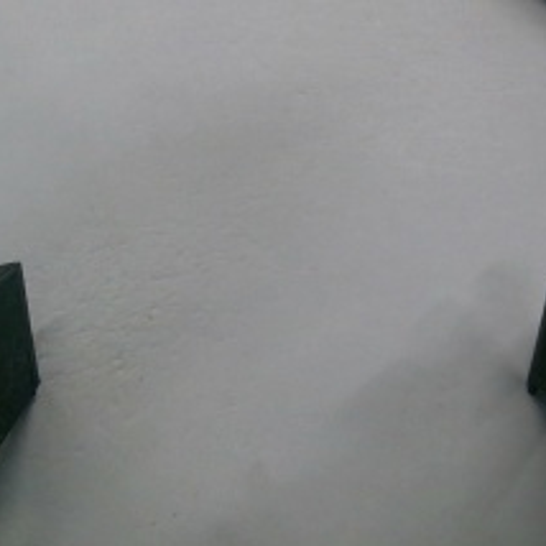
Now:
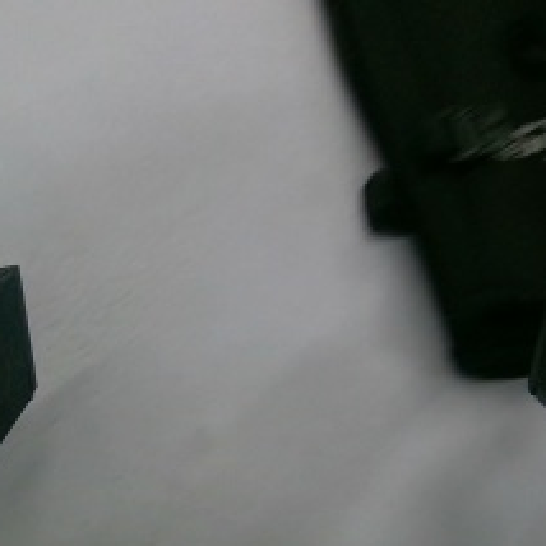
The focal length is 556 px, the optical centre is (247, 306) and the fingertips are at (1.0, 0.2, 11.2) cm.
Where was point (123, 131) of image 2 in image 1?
[170, 107]
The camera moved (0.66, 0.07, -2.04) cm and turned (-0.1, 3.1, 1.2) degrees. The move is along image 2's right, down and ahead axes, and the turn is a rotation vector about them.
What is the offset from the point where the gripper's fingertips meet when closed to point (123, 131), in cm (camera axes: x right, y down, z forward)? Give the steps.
In image 1: (170, 107)
Lens distortion: small
With the camera's turn undone = (170, 107) rotated by (0.1, -3.1, -1.2) degrees = (135, 106)
Shift in y = 106 - 131 = -25 px
Pixels from centre = 106 - 306 = -200 px
Depth = (focal length * move down - pixels from centre * move ahead) / shift = (556 * 0.07 - (-200) * (-2.04)) / (-25) = (38.92 - 408) / (-25) = -369.08 / (-25) = 14.8 cm
Right of the camera = (x - centre x) * depth / focal length = (123 - 247) * 14.8 / 556 = -3.3 cm
Down from the camera = (y - centre y) * depth / focal length = (131 - 306) * 14.8 / 556 = -4.7 cm
Offset = (right, down, depth) - fingertips = (-3.3, -4.7, 14.8) - (1.0, 0.2, 11.2) = (-4.3, -4.9, 3.6) cm
Between the fingers? no
